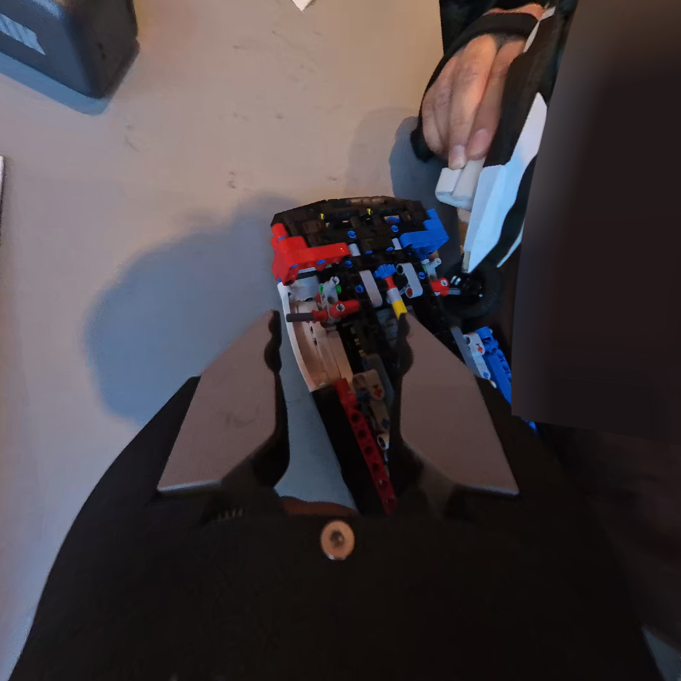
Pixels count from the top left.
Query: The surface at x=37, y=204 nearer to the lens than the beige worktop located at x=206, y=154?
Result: Yes.
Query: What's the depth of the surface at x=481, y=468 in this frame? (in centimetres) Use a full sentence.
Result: Along the camera's viewing axis, the surface at x=481, y=468 is 6.5 cm out.
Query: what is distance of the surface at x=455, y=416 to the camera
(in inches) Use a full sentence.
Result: In this image, the depth of the surface at x=455, y=416 is roughly 3.1 in.
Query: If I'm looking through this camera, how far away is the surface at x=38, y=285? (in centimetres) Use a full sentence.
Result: Relative to the camera, the surface at x=38, y=285 sits at a depth of 14.0 cm.
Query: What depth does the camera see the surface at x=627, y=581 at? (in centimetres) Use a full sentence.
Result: The camera is separated from the surface at x=627, y=581 by 24.1 cm.
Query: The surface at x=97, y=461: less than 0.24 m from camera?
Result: Yes.
